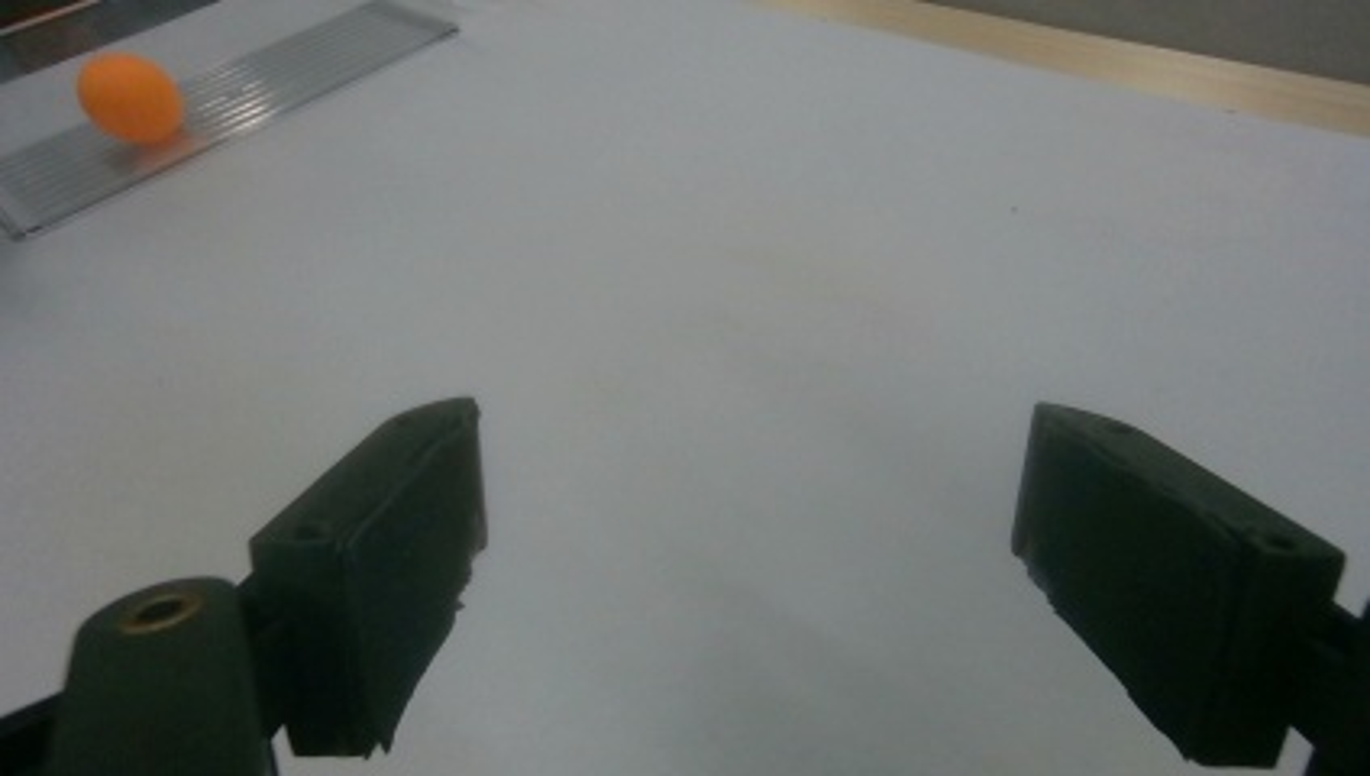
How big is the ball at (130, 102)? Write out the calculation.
Actual span: about 3.8 cm
Opposite edges: (130, 56), (130, 140)
Apparent span = 140 - 56 = 84 px
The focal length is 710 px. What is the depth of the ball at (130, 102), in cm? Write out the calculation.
Distance = focal length * actual span / apparent span = 710 * 3.8 / 84 = 32.1 cm
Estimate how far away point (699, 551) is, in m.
0.186
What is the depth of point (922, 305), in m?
0.238
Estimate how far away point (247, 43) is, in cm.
43.2
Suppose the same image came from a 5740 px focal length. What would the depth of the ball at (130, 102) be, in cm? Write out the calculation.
Distance = focal length * actual span / apparent span = 5740 * 3.8 / 84 = 259.7 cm
